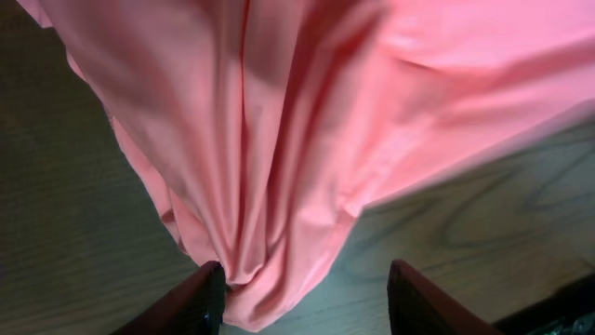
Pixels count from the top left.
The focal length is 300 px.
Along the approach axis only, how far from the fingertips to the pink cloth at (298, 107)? 9.1 centimeters
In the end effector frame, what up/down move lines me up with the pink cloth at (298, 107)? up: 2.9 centimeters
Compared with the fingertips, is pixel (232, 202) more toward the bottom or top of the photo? top
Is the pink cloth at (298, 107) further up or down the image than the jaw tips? up
